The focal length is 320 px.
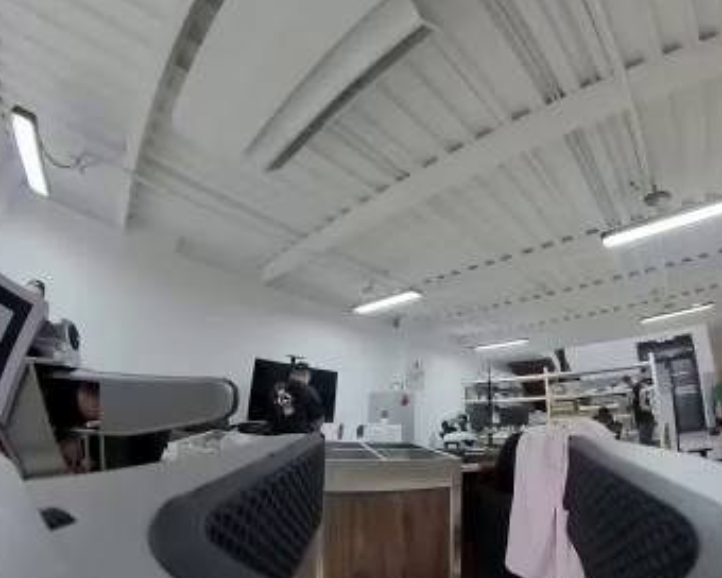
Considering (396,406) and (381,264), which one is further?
(396,406)

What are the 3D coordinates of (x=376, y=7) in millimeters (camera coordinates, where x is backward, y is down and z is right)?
(-1052, -1130, -3)

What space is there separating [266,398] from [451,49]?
3.789 meters

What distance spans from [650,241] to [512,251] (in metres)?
1.612

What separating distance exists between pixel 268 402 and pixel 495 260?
316.5 centimetres

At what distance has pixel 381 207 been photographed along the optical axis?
2.611m

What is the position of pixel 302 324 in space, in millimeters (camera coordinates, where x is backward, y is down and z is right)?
(-4851, 515, -867)

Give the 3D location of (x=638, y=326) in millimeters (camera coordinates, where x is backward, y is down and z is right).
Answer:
(-4000, 690, 4494)

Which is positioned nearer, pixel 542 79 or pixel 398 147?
pixel 542 79

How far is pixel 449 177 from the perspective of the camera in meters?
2.087

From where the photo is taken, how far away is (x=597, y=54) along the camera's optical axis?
1.132 metres

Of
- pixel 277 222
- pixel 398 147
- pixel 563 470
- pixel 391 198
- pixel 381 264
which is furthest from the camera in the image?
pixel 381 264

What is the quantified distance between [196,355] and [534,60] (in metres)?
4.326

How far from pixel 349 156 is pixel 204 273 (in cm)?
272.4

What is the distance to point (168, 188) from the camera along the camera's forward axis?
2.936 metres

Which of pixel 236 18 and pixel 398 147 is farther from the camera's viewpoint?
pixel 398 147

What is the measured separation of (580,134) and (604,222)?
4.162ft

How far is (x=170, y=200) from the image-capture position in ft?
10.382

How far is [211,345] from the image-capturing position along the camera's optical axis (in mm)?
3979

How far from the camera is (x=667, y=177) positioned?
1710 millimetres

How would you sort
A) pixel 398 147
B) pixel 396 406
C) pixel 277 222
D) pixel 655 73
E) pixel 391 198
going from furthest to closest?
1. pixel 396 406
2. pixel 277 222
3. pixel 391 198
4. pixel 398 147
5. pixel 655 73

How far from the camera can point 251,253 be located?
4.139 metres

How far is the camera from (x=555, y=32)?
111.7cm
